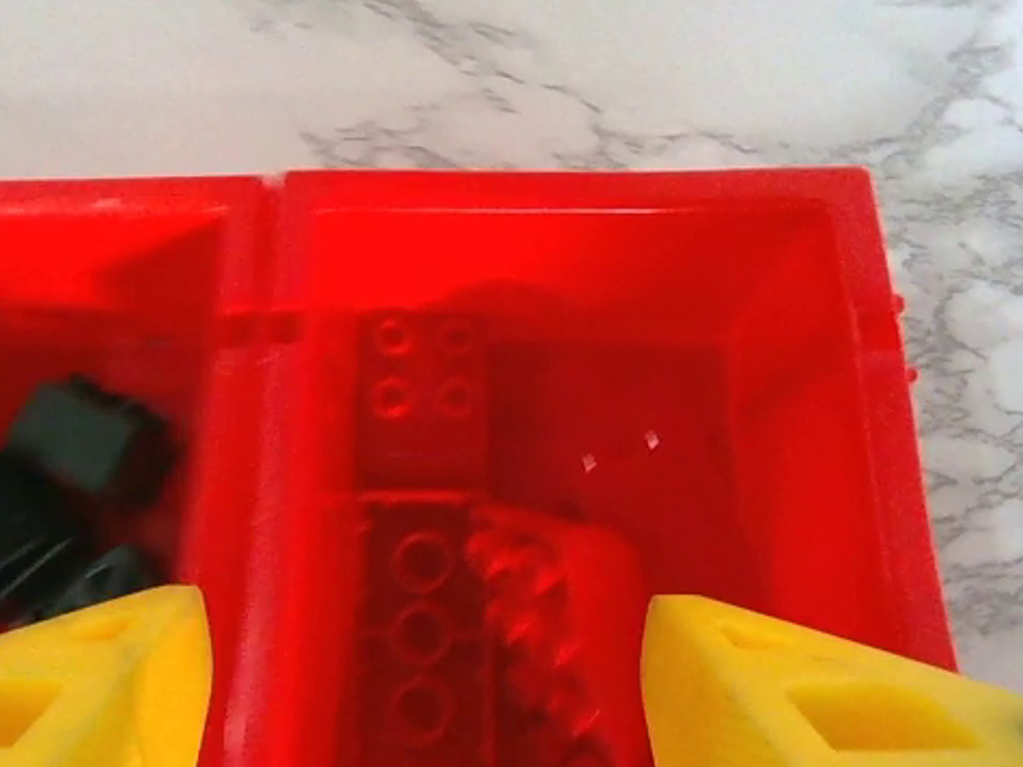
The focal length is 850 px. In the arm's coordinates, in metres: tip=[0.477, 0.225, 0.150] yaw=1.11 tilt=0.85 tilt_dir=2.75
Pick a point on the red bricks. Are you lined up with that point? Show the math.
Red bricks: pixel (455, 623)
Going straight down, the gripper lands at: (466, 660)
Gap right in the picture ≈ -0.003 m
Gap up in the picture ≈ 0.008 m
Picture right, in the arm's axes = (cos(yaw), sin(yaw)) = (cos(1.11), sin(1.11)) = (0.445, 0.896)
Picture up, in the arm's axes = (-sin(yaw), cos(yaw)) = (-0.896, 0.445)
Move = gap right × picture right + gap up × picture up = -0.003 × (0.445, 0.896) + 0.008 × (-0.896, 0.445) = (-0.009, 0.001) m
Target = tip + move = (0.477, 0.225) + (-0.009, 0.001) = (0.468, 0.226) m
Length of the move = √((-0.009)² + 0.001²) = 0.009 m
Lined up (within 0.02 m)? 0.009 < 0.02, so yes
